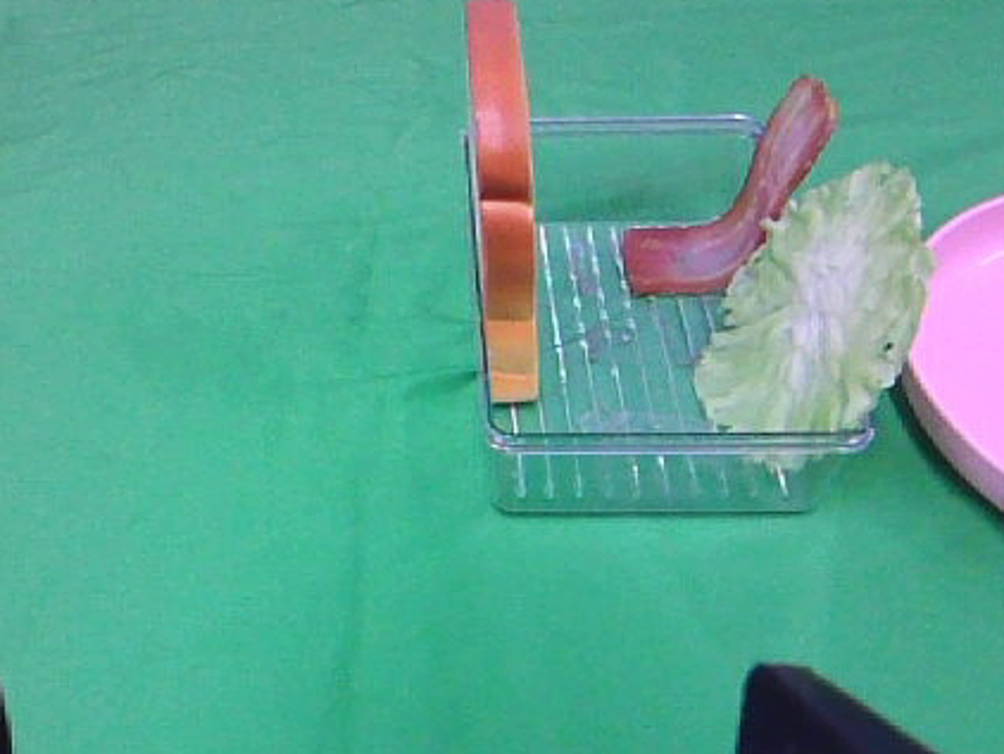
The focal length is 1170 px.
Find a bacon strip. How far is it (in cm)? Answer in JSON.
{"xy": [672, 260], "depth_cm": 52.9}
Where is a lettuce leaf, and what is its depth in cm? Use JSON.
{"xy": [810, 343], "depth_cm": 44.5}
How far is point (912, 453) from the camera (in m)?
0.461
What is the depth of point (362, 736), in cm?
38.5
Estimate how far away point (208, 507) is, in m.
0.447
